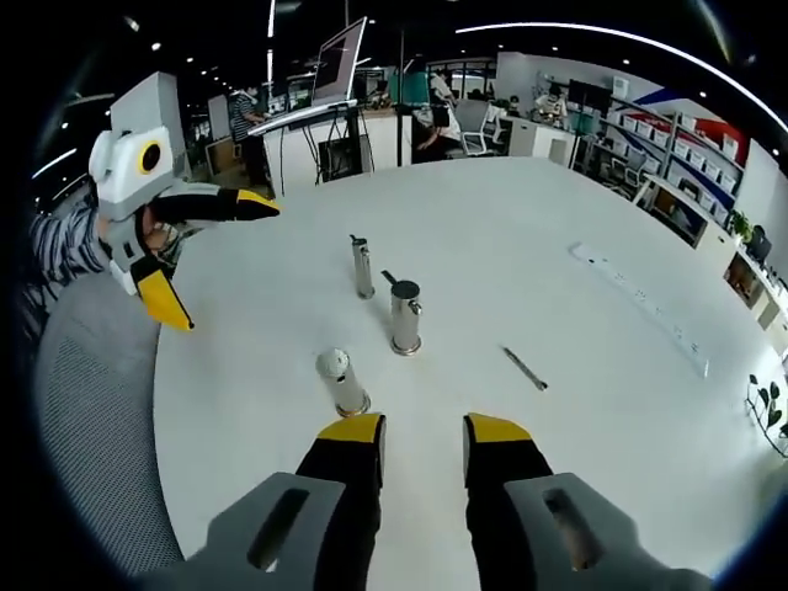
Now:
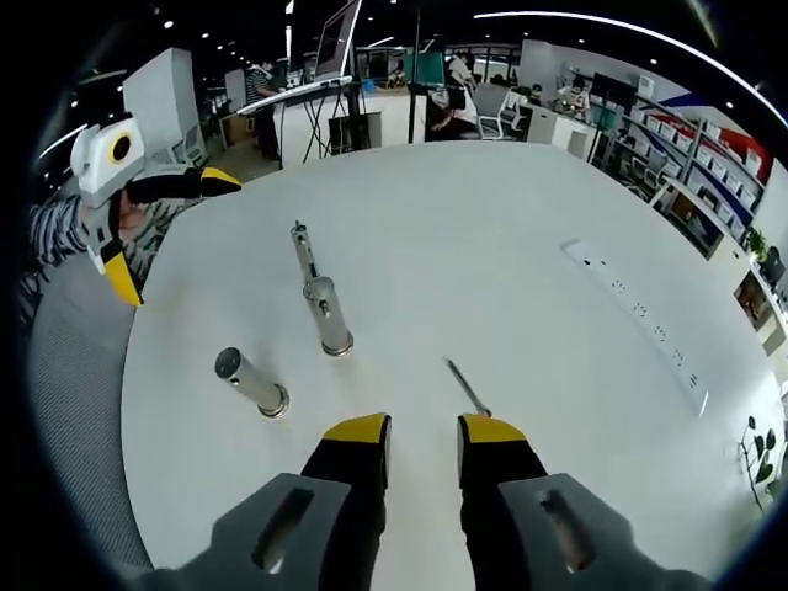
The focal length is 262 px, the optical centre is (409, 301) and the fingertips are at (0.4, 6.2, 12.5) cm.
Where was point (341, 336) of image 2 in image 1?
[413, 336]
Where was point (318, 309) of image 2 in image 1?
[405, 309]
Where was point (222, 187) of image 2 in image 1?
[258, 211]
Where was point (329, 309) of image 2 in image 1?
[417, 308]
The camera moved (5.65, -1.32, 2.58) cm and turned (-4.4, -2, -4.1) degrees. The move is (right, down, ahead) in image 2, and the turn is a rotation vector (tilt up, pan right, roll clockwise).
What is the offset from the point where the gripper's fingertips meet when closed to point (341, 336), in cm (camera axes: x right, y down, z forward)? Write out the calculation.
In image 1: (413, 336)
Lens distortion: small
Corrected for the turn = (413, 336) rotated by (4.4, 2, 4.1) degrees = (420, 316)
Disparity in x = 420 - 341 = 79 px
Pixels from centre = 420 - 409 = 11 px
Depth = (focal length × move right - pixels from centre × move ahead) / disparity = (262 × 5.65 - 11 × 2.58) / 79 = (1480.3 - 28.38) / 79 = 1451.92 / 79 = 18.4 cm
Right of the camera ≈ -4.9 cm
Down from the camera ≈ 2.6 cm
Offset = (right, down, depth) - fingertips = (-4.9, 2.6, 18.4) - (0.4, 6.2, 12.5) = (-5.3, -3.6, 5.9) cm
Between the fingers? no
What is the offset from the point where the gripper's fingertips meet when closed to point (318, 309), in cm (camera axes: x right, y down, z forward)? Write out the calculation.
In image 1: (405, 309)
Lens distortion: small
Corrected for the turn = (405, 309) rotated by (4.4, 2, 4.1) degrees = (414, 289)
Disparity in x = 414 - 318 = 96 px
Pixels from centre = 414 - 409 = 5 px
Depth = (focal length × move right - pixels from centre × move ahead) / disparity = (262 × 5.65 - 5 × 2.58) / 96 = (1480.3 - 12.9) / 96 = 1467.4 / 96 = 15.3 cm
Right of the camera ≈ -5.6 cm
Down from the camera ≈ 0.5 cm
Offset = (right, down, depth) - fingertips = (-5.6, 0.5, 15.3) - (0.4, 6.2, 12.5) = (-6.0, -5.7, 2.8) cm
Between the fingers? no
